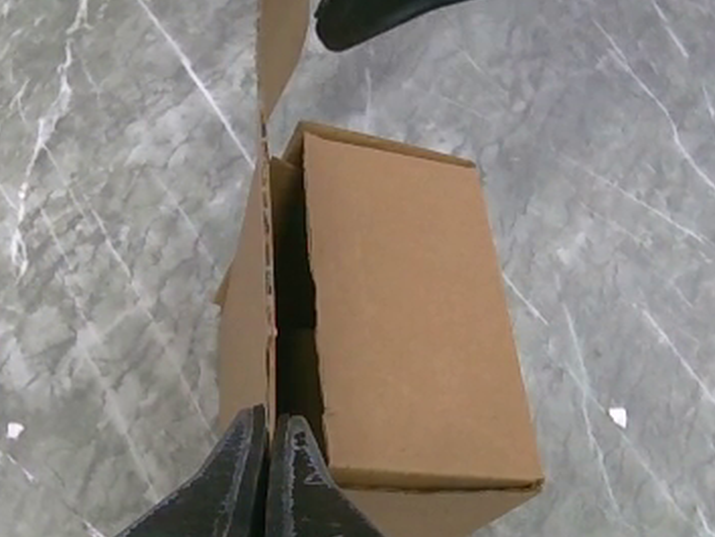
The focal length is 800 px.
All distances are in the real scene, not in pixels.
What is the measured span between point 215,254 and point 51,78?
0.12 metres

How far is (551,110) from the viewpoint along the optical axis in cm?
42.9

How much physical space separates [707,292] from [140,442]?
0.894 ft

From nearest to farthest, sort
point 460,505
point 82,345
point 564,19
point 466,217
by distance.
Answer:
point 460,505
point 466,217
point 82,345
point 564,19

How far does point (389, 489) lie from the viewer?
188 millimetres

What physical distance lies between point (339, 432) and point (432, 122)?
0.25 meters

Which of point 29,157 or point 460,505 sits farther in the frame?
point 29,157

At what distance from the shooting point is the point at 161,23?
15.70 inches

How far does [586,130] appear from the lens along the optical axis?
1.404 feet

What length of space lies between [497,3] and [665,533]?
299 millimetres

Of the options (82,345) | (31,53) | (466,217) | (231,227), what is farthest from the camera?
(31,53)

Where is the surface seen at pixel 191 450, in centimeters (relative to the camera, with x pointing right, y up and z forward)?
(-6.2, -6.8, 28.8)

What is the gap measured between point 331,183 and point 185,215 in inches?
5.16

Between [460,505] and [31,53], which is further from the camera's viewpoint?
[31,53]

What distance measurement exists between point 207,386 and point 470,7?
27.3cm

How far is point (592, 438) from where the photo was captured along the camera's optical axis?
0.33m

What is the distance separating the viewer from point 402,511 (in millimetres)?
198

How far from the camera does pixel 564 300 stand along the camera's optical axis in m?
0.37

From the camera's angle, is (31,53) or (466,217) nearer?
(466,217)

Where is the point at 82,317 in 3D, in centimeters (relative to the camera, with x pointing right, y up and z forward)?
(-10.9, -1.9, 30.6)

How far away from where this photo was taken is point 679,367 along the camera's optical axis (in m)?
0.36

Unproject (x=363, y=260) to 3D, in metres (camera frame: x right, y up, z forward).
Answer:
(0.001, 0.002, 0.217)

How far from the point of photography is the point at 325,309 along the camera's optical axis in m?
0.20
